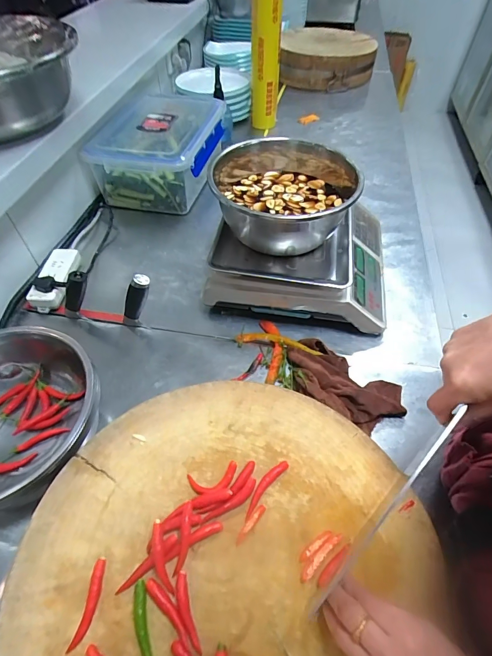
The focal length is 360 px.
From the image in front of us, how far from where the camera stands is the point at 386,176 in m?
1.071

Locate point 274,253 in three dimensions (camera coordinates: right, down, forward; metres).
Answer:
(0.049, -0.128, 0.625)

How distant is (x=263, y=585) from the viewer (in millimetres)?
345

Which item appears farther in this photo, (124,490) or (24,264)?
(24,264)

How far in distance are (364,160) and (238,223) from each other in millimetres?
706

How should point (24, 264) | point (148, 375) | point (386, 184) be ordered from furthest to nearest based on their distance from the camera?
1. point (386, 184)
2. point (24, 264)
3. point (148, 375)

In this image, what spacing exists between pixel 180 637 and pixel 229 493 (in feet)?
0.400

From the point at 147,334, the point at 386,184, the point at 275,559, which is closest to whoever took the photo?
the point at 275,559

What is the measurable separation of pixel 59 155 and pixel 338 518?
0.861 meters

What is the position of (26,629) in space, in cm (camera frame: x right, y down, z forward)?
(-19.5, 26.8, 32.2)

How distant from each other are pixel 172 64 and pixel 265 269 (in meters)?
1.190

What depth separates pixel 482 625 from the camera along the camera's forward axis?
11.92 inches

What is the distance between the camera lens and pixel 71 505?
0.386m

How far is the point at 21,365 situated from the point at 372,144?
1.208 metres

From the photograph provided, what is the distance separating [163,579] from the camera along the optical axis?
340mm

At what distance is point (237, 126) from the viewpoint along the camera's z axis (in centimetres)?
126.9

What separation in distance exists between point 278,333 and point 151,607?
0.429 metres

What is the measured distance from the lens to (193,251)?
2.742 feet

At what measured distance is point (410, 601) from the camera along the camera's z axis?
12.56 inches

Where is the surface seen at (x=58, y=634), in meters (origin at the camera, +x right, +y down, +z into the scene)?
(-0.166, 0.271, 0.321)

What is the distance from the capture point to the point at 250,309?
67.3 centimetres

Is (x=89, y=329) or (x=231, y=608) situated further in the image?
(x=89, y=329)
